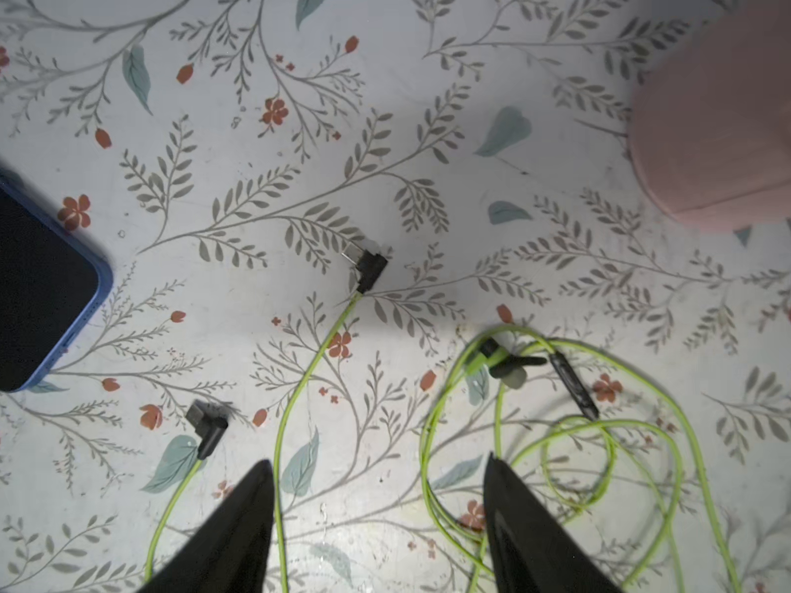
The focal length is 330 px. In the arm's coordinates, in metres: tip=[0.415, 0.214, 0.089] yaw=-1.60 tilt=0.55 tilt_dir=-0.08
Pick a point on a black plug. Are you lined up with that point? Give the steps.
Black plug: pixel (209, 425)
Where the gripper would land: (382, 413)
Gap right in the picture ≈ -0.081 m
Gap up in the picture ≈ -0.002 m
Picture right, in the arm's axes = (cos(yaw), sin(yaw)) = (cos(-1.60), sin(-1.60)) = (-0.029, -1.000)
Picture up, in the arm's axes = (-sin(yaw), cos(yaw)) = (1.000, -0.029)
Move = gap right × picture right + gap up × picture up = -0.081 × (-0.029, -1.000) + (-0.002) × (1.000, -0.029) = (0.000, 0.081) m
New position = tip + move = (0.415, 0.214) + (0.000, 0.081) = (0.415, 0.295) m
Distance to move = √(0.000² + 0.081²) = 0.081 m
Lined up (within 0.02 m)? 0.081 ≥ 0.02, so no
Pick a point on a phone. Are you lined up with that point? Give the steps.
Phone: pixel (19, 285)
Where the gripper would land: (382, 413)
Gap right in the picture ≈ -0.172 m
Gap up in the picture ≈ 0.058 m
Picture right, in the arm's axes = (cos(yaw), sin(yaw)) = (cos(-1.60), sin(-1.60)) = (-0.029, -1.000)
Picture up, in the arm's axes = (-sin(yaw), cos(yaw)) = (1.000, -0.029)
Move = gap right × picture right + gap up × picture up = -0.172 × (-0.029, -1.000) + 0.058 × (1.000, -0.029) = (0.063, 0.170) m
New position = tip + move = (0.415, 0.214) + (0.063, 0.170) = (0.478, 0.384) m
Distance to move = √(0.063² + 0.170²) = 0.181 m
Lined up (within 0.02 m)? 0.181 ≥ 0.02, so no
